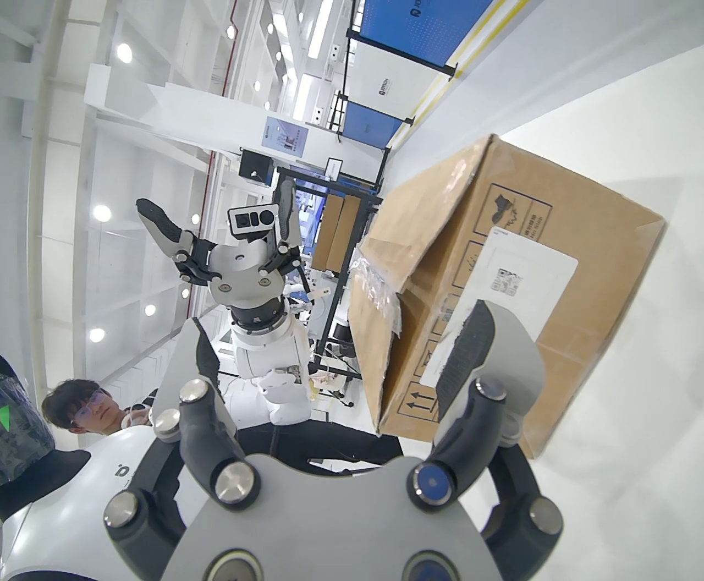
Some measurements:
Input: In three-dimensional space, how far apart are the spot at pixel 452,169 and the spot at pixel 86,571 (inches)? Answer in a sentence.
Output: Between the spot at pixel 452,169 and the spot at pixel 86,571, the distance is 23.8 inches.
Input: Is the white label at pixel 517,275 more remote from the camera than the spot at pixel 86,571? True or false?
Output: False
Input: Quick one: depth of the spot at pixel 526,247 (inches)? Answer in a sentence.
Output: Measured from the camera, the spot at pixel 526,247 is 7.4 inches away.
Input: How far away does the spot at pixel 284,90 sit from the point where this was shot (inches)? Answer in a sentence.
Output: The distance between the lens and the spot at pixel 284,90 is 209.7 inches.
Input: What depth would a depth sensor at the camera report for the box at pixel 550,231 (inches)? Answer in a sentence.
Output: The estimated depth of the box at pixel 550,231 from the camera is 7.3 inches.
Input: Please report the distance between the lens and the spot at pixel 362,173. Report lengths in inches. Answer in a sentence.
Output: The depth of the spot at pixel 362,173 is 181.7 inches.
